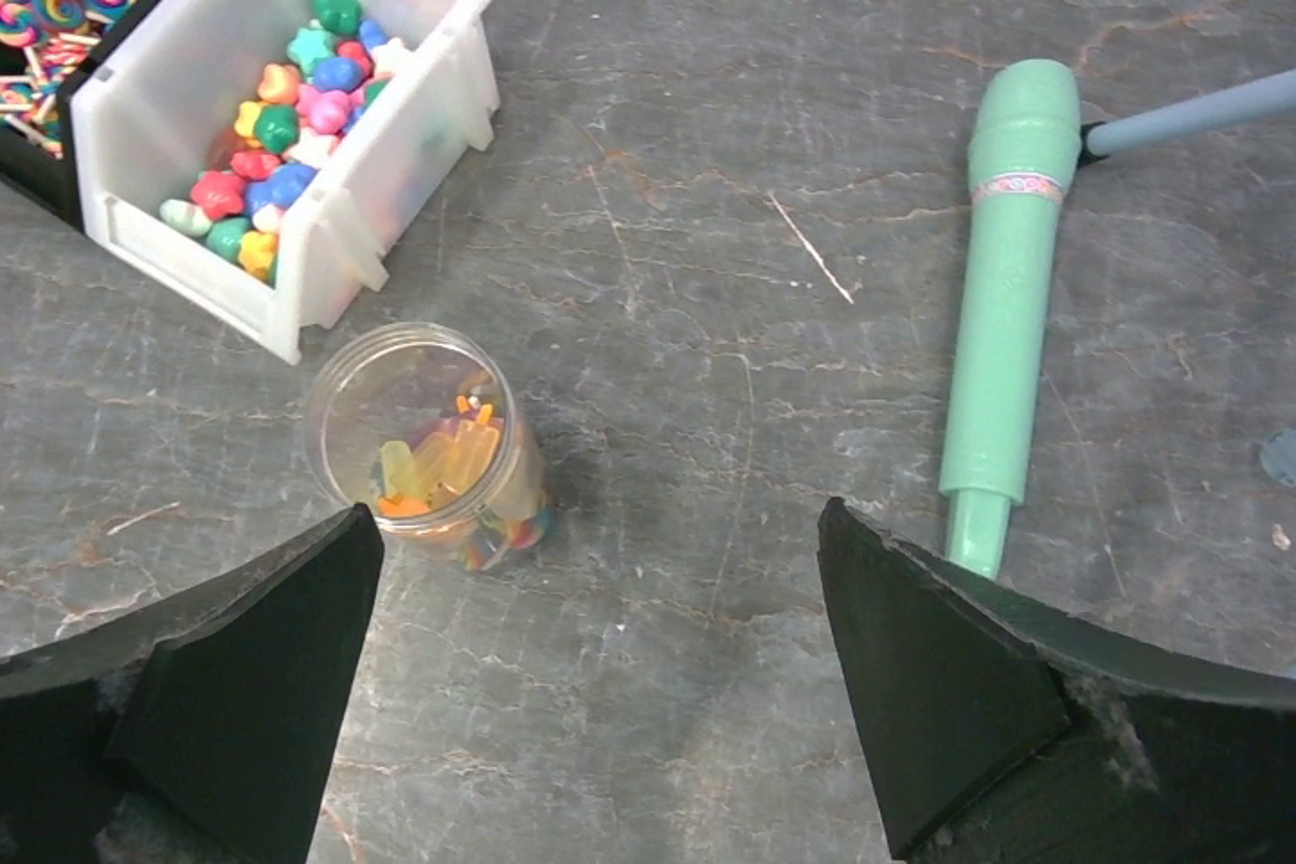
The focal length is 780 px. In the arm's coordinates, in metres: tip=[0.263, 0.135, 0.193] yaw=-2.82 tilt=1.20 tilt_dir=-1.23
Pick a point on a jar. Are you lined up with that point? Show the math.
Jar: pixel (422, 441)
Going straight down, the gripper lands at: (621, 610)
Error right in the picture ≈ -0.060 m
Error up in the picture ≈ 0.042 m
Picture right, in the arm's axes = (cos(yaw), sin(yaw)) = (cos(-2.82), sin(-2.82)) = (-0.949, -0.316)
Picture up, in the arm's axes = (-sin(yaw), cos(yaw)) = (0.316, -0.949)
Move = error right × picture right + error up × picture up = -0.060 × (-0.949, -0.316) + 0.042 × (0.316, -0.949) = (0.070, -0.021) m
New position = tip + move = (0.263, 0.135) + (0.070, -0.021) = (0.333, 0.114) m
Length of the move = √(0.070² + (-0.021)²) = 0.073 m
Lined up (within 0.02 m)? 0.073 ≥ 0.02, so no
